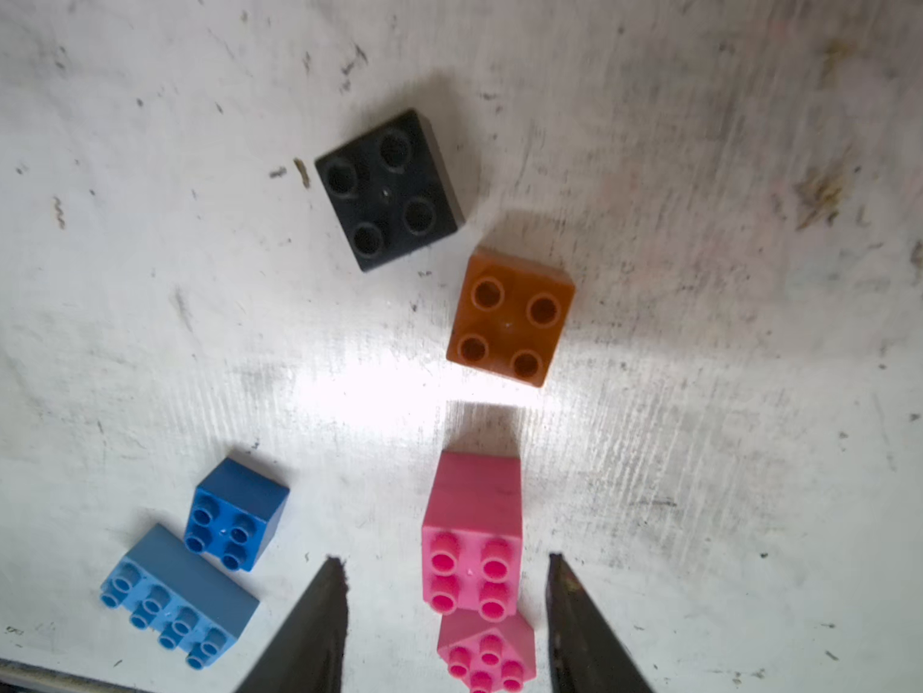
After the wrist spins the camera half a turn around its viewing axis, where would the light blue brick at (180,598) be relative to the pink brick at (470,530): left or right?
right
To have a horizontal scan of the image reach the light blue brick at (180,598) only after the pink brick at (470,530), should it begin at the left or right edge?
right
If the robot must leave behind whichever item appears nearer the bottom of the photo, which of the light blue brick at (180,598) or the orange lego brick at (515,293) does it take?
the orange lego brick
Moving straight from the camera at a steady speed, which of the light blue brick at (180,598) or the pink brick at (470,530) would be reached later?
the light blue brick
